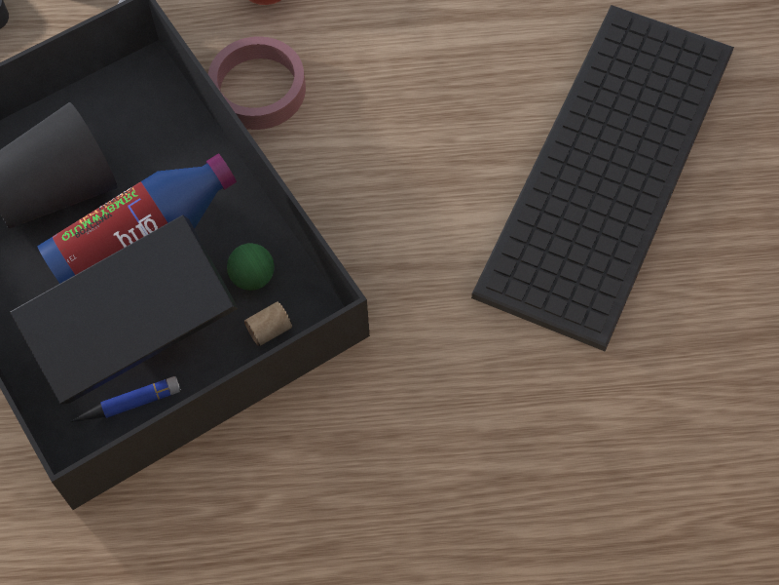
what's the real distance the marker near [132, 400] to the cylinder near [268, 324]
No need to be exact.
~14 centimeters.
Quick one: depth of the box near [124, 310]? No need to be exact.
~113 centimeters.
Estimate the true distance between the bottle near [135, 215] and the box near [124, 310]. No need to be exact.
~9 centimeters.
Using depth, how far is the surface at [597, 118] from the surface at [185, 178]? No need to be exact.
~40 centimeters.
